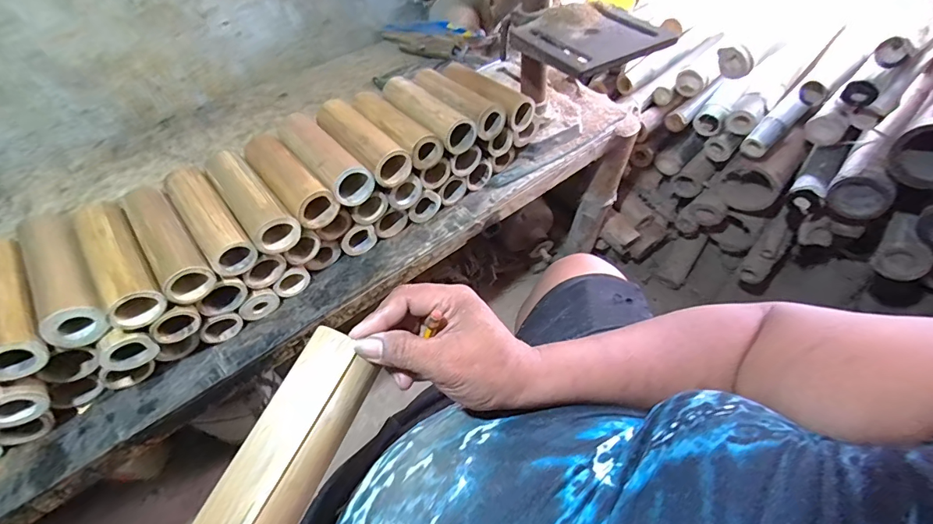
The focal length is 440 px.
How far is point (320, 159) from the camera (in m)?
0.580
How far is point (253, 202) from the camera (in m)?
0.547
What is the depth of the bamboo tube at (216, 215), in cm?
55.4
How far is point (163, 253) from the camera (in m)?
0.505
